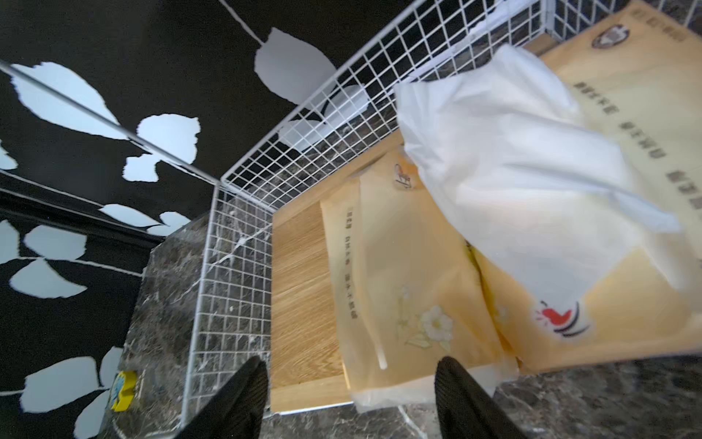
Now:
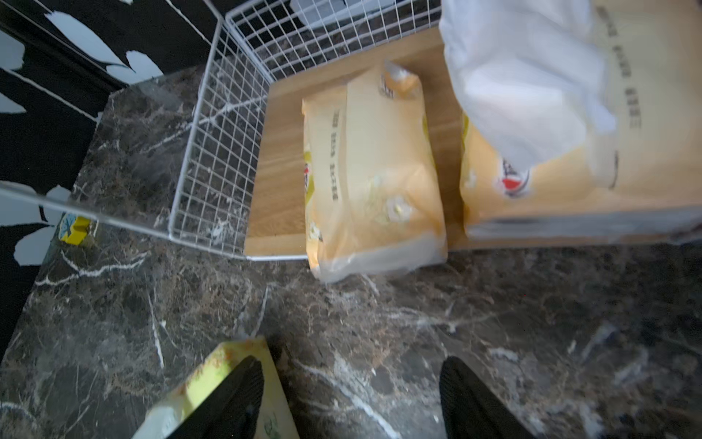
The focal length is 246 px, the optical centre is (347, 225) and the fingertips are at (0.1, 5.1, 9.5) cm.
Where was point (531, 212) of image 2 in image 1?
[608, 355]
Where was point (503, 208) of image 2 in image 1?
[559, 353]
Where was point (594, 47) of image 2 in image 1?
[595, 132]
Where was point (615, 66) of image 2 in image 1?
[636, 147]
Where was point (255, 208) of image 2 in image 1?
[274, 351]
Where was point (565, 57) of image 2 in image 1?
[562, 149]
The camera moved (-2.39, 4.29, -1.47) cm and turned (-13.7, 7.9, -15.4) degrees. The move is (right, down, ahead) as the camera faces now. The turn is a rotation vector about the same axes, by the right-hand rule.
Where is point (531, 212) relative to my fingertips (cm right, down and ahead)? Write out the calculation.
In image 1: (608, 355)
Lens distortion: small
Corrected for the turn = (608, 355) rotated by (13.7, -7.9, 15.4) degrees = (497, 324)
Parallax in y = 324 - 212 = 112 px
Pixels from centre = 324 - 225 = 99 px
Depth = (focal length * move down - pixels from centre * move ahead) / parallax = (246 * 4.29 - 99 * (-1.47)) / 112 = (1055.34 - (-145.53)) / 112 = 1200.87 / 112 = 10.7 cm
Right of the camera = (x - centre x) * depth / focal length = (531 - 347) * 10.7 / 246 = 8.0 cm
Down from the camera = (y - centre y) * depth / focal length = (212 - 225) * 10.7 / 246 = -0.6 cm
From the fingertips = (right, down, depth) - fingertips = (8.0, -0.6, 10.7) - (0.1, 5.1, 9.5) = (7.9, -5.7, 1.2) cm
Between the fingers? no
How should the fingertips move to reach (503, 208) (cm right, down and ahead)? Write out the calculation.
In image 1: (559, 353)
Lens distortion: small
Corrected for the turn = (559, 353) rotated by (13.7, -7.9, 15.4) degrees = (463, 315)
Parallax in y = 315 - 208 = 107 px
Pixels from centre = 315 - 225 = 90 px
Depth = (focal length * move down - pixels from centre * move ahead) / parallax = (246 * 4.29 - 90 * (-1.47)) / 107 = (1055.34 - (-132.3)) / 107 = 1187.64 / 107 = 11.1 cm
Right of the camera = (x - centre x) * depth / focal length = (503 - 347) * 11.1 / 246 = 7.0 cm
Down from the camera = (y - centre y) * depth / focal length = (208 - 225) * 11.1 / 246 = -0.8 cm
From the fingertips = (right, down, depth) - fingertips = (7.0, -0.8, 11.1) - (0.1, 5.1, 9.5) = (6.9, -5.9, 1.6) cm
Between the fingers? no
